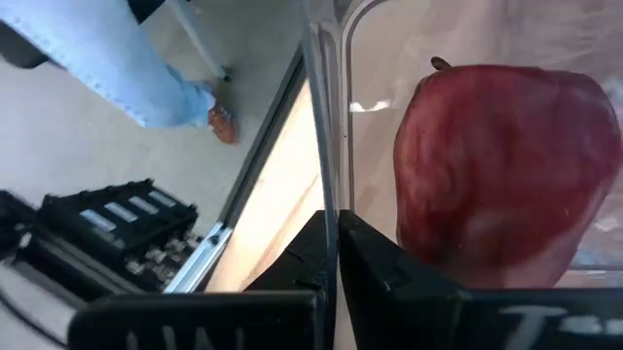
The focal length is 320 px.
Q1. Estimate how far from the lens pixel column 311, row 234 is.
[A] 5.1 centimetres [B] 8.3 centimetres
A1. B

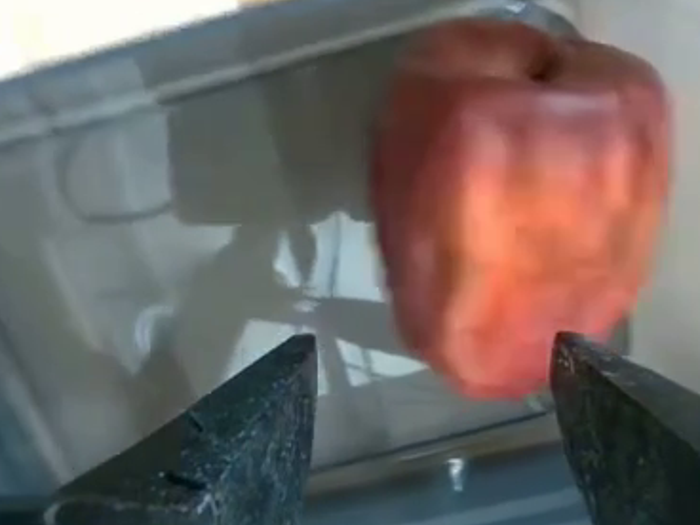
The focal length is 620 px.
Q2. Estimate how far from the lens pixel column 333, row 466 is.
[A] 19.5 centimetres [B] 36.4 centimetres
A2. A

